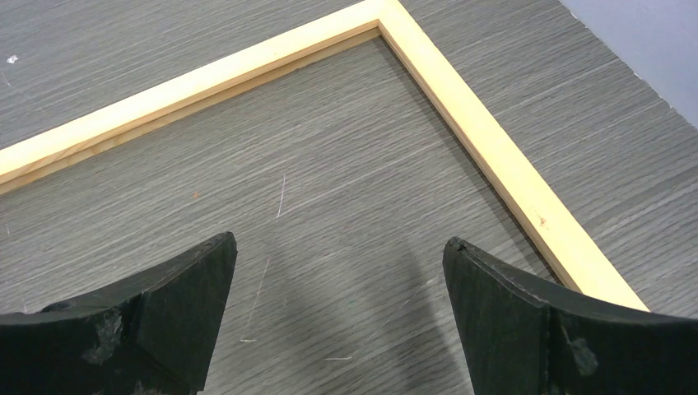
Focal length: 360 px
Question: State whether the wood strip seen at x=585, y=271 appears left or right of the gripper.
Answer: right

